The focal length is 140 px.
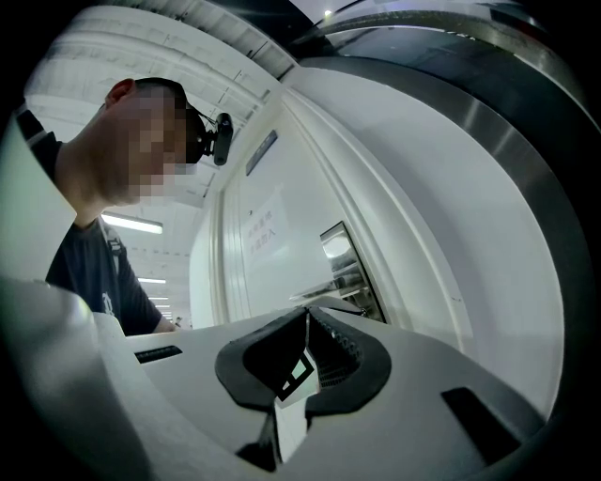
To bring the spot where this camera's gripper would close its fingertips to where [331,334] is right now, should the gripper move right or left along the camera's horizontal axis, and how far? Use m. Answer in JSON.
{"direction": "right", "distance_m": 0.023}

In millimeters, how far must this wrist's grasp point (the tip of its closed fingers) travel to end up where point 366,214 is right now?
208

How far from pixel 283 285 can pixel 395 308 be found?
0.308 m

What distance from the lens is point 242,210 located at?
0.693 m

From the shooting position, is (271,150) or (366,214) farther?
(271,150)

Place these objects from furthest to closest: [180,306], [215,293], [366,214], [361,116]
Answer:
[180,306], [215,293], [361,116], [366,214]

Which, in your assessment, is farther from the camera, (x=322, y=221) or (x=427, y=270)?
(x=322, y=221)

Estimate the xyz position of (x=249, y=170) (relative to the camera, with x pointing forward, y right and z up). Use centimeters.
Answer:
(72.8, -30.7, 38.5)

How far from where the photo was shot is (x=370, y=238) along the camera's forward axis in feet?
0.782

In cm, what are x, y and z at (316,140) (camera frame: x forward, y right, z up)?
(36.2, 3.8, 28.4)

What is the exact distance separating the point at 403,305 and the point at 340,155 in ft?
1.059

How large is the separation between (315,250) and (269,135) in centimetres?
68.9

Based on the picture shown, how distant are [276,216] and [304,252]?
18.5 cm

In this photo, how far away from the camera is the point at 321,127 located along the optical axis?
1.123 ft

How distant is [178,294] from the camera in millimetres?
2563

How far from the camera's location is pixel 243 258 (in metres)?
0.609

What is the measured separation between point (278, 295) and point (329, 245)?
0.762ft

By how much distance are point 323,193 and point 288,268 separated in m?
0.231

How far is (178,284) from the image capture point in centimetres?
253.4

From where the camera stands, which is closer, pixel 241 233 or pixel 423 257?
pixel 423 257

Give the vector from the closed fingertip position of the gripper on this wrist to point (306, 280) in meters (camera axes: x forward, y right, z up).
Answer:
(0.251, 0.015, -0.055)

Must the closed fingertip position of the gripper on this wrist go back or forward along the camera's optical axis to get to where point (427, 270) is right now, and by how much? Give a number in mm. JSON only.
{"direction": "forward", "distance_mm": 52}

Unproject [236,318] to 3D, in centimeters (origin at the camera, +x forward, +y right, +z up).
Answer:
(59.6, -32.7, -39.0)

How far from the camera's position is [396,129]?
0.733ft

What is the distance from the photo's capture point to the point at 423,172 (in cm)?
19.0

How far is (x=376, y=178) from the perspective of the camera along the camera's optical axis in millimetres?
225

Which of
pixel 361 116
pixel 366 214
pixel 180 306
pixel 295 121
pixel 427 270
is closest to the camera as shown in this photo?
pixel 427 270
